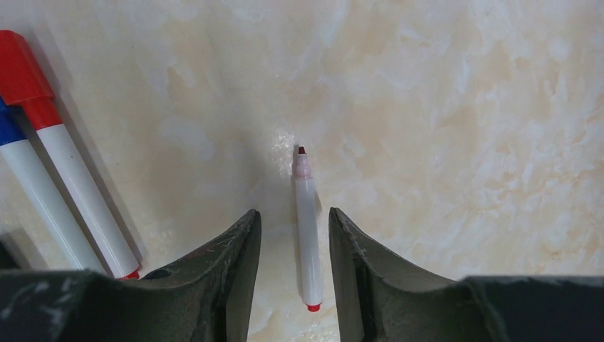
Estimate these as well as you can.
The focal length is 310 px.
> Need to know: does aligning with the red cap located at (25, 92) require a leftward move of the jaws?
yes
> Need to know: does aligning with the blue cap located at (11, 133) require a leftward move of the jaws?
yes
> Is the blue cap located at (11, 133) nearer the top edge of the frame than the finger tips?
Yes.
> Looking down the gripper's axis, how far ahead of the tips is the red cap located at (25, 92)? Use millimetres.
The red cap located at (25, 92) is 12 millimetres ahead.
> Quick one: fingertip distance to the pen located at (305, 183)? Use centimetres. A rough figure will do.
The fingertips are 2 centimetres from the pen located at (305, 183).
